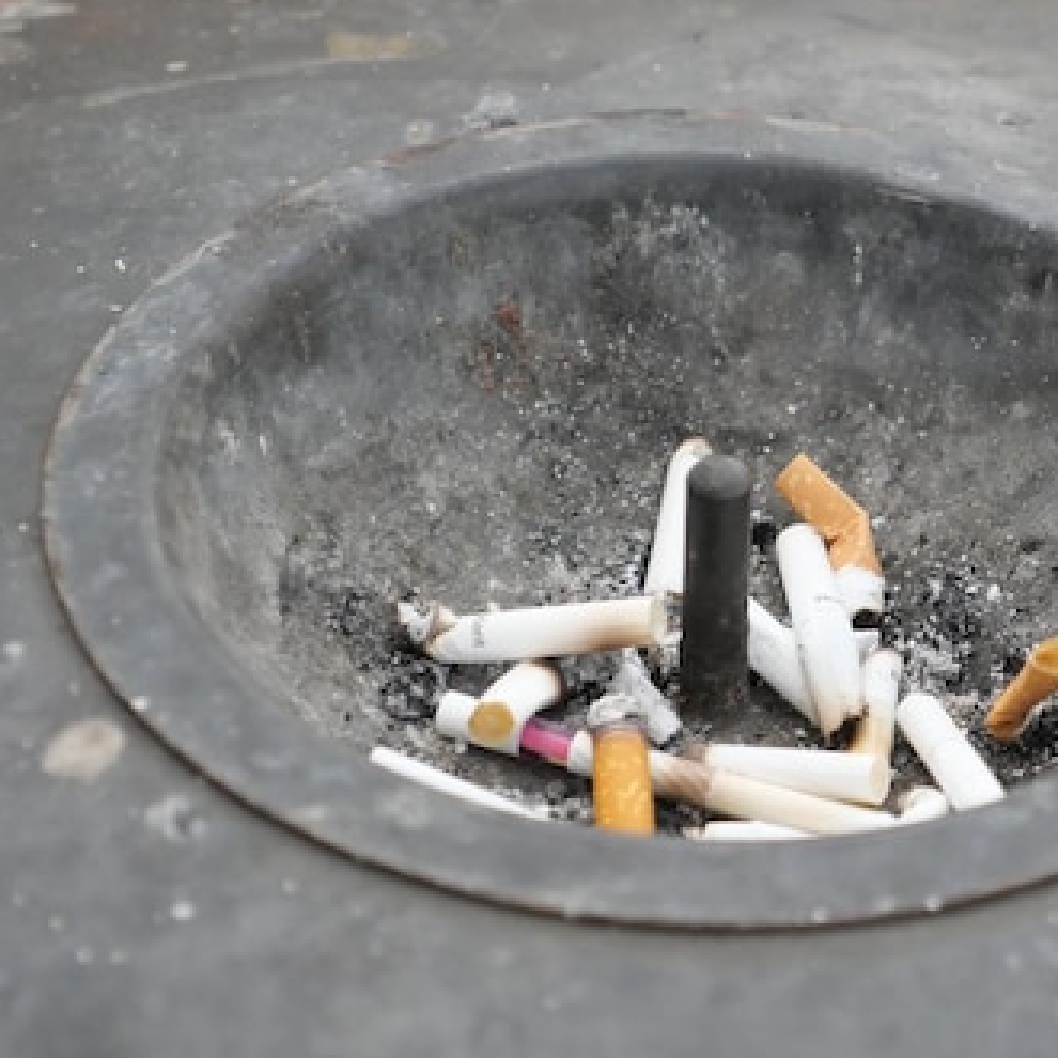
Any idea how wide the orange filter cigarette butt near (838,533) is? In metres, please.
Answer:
0.008
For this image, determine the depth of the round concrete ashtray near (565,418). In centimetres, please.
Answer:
53.0
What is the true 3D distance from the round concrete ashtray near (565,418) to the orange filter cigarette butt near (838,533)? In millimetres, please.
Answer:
51
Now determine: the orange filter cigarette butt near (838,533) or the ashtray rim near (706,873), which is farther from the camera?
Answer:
orange filter cigarette butt
